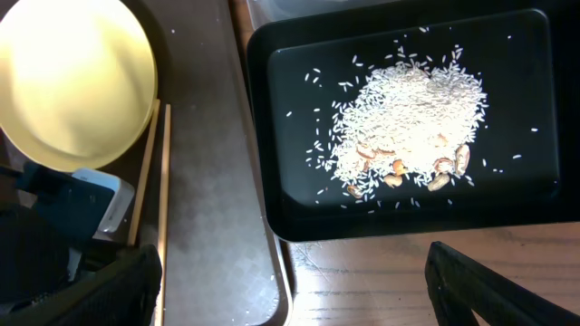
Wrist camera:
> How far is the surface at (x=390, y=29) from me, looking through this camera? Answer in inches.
10.4 in
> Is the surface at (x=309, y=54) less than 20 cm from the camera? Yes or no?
no
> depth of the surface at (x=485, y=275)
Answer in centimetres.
7.0 cm
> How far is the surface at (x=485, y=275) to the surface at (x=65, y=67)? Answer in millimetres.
389 mm
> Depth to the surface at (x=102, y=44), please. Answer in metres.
0.299 m
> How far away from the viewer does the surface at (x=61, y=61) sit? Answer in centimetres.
30.7 cm
